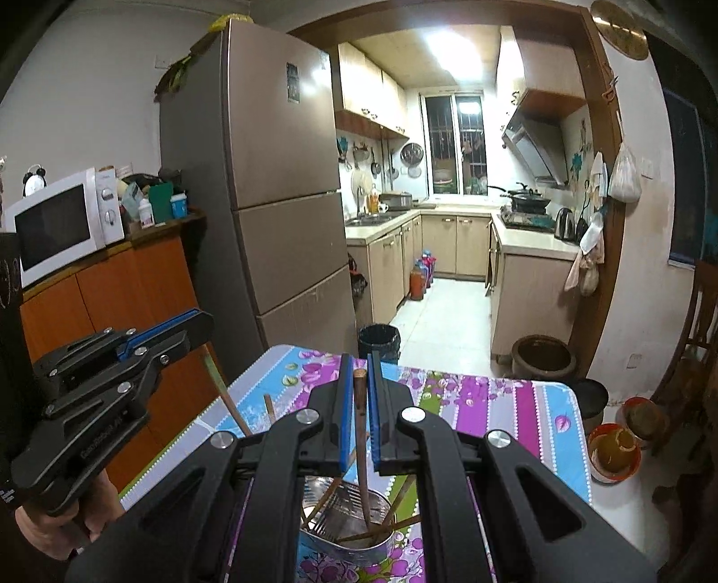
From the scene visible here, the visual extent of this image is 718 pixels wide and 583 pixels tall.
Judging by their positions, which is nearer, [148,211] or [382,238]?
[148,211]

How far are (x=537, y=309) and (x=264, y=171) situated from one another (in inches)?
59.54

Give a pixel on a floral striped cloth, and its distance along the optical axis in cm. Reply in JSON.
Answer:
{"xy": [494, 404], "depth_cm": 46.8}

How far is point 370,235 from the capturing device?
172.9 cm

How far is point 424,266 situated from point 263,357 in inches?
87.67

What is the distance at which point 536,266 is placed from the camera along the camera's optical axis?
1.252 m

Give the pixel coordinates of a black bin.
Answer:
[379, 341]

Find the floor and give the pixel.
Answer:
(615,505)

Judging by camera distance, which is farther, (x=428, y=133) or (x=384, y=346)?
(x=428, y=133)

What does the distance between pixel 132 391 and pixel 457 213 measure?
296.2 centimetres

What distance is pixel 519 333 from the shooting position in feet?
4.785

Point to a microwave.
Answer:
(59, 224)

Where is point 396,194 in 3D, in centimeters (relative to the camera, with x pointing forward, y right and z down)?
(271.5, 37.9, -105.8)

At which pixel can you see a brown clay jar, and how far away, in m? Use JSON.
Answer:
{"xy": [543, 357], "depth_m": 1.299}

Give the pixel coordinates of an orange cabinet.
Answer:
[112,305]

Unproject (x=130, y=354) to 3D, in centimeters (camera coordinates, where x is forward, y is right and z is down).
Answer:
(9.5, -11.0, 2.8)

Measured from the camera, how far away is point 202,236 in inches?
34.34

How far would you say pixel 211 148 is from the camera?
2.281 ft

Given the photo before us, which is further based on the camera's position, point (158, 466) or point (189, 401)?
point (189, 401)

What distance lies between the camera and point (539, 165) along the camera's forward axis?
1697mm

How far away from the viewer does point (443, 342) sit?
193.6 centimetres

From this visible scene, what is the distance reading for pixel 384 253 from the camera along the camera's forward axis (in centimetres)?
191.3

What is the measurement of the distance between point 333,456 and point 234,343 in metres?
1.082
